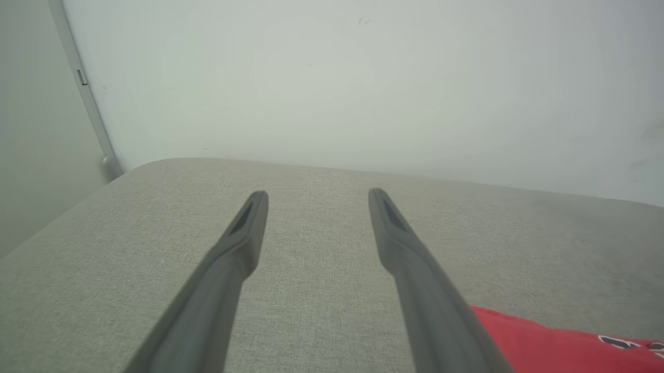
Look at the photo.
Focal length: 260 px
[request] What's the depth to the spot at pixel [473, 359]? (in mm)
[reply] 49 mm
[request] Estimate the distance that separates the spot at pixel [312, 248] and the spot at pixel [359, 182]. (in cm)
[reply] 18.4 cm
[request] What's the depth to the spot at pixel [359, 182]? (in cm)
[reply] 44.2 cm
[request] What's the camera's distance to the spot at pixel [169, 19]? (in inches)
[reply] 21.3 in
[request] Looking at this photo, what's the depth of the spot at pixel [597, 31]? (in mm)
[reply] 482 mm
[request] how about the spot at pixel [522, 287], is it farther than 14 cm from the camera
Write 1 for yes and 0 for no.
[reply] 1
